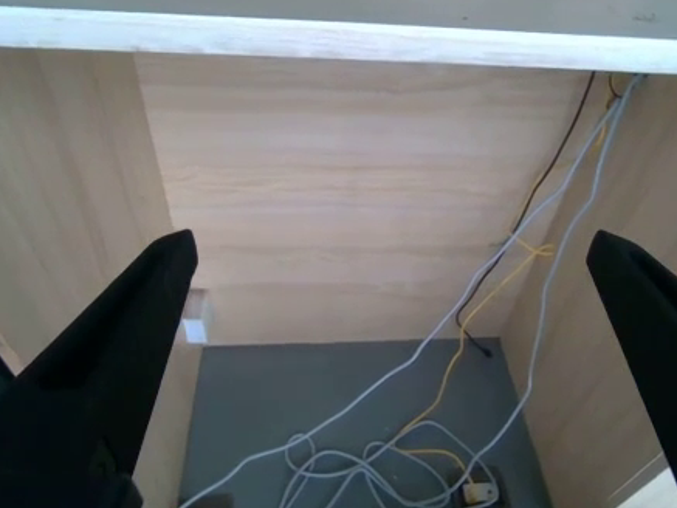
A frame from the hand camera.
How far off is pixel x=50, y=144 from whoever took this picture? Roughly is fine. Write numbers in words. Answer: Fifty centimetres
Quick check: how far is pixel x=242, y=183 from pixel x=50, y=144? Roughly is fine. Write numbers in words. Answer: Forty centimetres
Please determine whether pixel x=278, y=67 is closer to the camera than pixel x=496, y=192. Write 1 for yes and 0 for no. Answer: 1
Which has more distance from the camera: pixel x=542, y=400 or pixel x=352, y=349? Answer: Pixel x=352, y=349
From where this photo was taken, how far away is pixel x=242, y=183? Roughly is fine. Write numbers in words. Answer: Eighty-eight centimetres
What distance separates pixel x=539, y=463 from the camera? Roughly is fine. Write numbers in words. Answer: One hundred five centimetres
